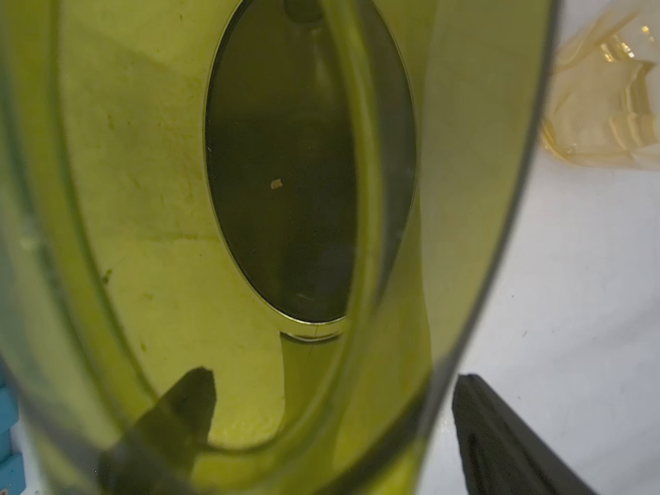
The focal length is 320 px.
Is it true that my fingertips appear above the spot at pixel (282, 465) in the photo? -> yes
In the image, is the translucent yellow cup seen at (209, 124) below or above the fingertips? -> above
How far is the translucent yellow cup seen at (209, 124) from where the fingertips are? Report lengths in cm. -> 14.0 centimeters
